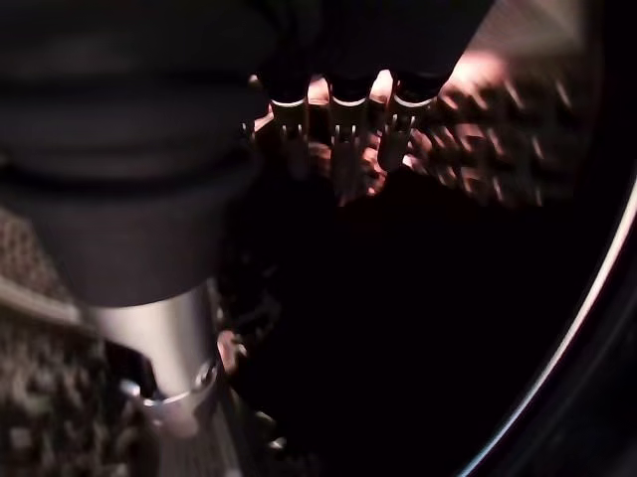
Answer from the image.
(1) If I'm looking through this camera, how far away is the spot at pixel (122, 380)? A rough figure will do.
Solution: It's roughly 0.08 meters from the lens.
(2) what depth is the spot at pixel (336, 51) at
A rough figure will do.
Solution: It's roughly 0.07 meters from the lens.
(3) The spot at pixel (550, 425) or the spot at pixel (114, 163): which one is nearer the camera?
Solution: It looks like the spot at pixel (114, 163) is nearer.
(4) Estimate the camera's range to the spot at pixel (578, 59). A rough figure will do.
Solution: Estimated at 0.11 meters.
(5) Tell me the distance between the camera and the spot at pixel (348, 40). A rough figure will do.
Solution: Depth: 0.06 meters.
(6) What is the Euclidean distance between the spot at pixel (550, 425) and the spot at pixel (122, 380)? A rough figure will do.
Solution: Around 0.16 meters, point to point.
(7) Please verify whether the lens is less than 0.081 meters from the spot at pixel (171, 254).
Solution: yes
